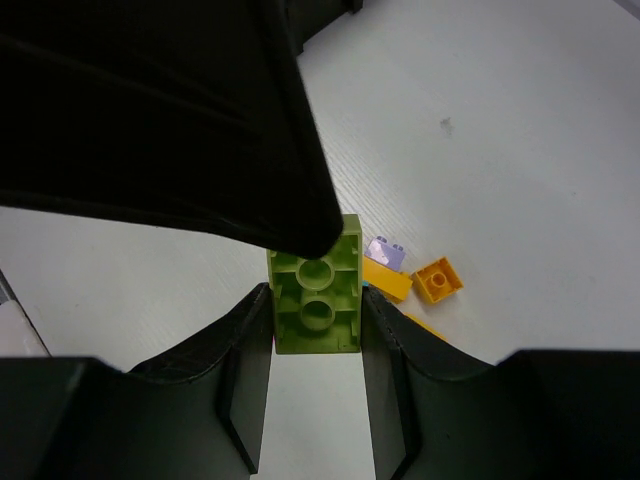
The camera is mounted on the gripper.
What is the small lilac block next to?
A yellow-orange block
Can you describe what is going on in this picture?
Two dark gripper fingers are holding a toy building block above a pale, flat surface. A few more small toy blocks lie on the surface behind it. A large black object fills the upper left of the view.
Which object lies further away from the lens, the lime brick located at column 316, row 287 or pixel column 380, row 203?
Pixel column 380, row 203
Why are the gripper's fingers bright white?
They aren't white; they're black.
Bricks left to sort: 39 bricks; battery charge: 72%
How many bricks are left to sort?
39 bricks
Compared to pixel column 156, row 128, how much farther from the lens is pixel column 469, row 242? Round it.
About 12 in
